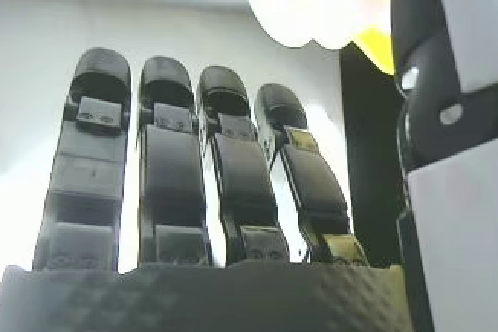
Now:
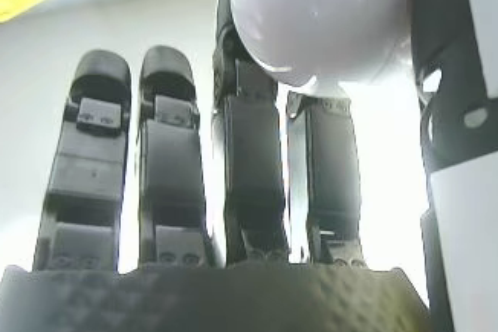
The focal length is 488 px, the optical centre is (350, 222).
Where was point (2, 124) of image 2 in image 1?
out of view
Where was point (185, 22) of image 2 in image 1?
[156, 34]
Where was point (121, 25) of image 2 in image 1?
[99, 23]
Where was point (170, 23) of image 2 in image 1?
[142, 32]
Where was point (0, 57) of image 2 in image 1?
out of view
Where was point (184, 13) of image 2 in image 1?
[156, 26]
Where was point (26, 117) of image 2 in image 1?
out of view
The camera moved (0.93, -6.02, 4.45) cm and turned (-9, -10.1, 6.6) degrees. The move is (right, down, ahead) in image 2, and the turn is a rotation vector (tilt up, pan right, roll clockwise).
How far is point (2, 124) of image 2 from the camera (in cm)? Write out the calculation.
In image 1: out of view, so can't triangulate
Depth by eye ≈ 31.4 cm
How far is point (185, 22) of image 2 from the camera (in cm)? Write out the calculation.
In image 1: (156, 34)
Lens distortion: small
With the camera's turn undone = (156, 34) rotated by (9, 10.1, -6.6) degrees = (215, -26)
Parallax in y = -26 - 22 = -48 px
Pixels from centre = -26 - 222 = -248 px
Depth = (focal length * move down - pixels from centre * move ahead) / parallax = (488 * (-6.02) - (-248) * 4.45) / (-48) = (-2937.76 - (-1103.6)) / (-48) = -1834.16 / (-48) = 38.2 cm
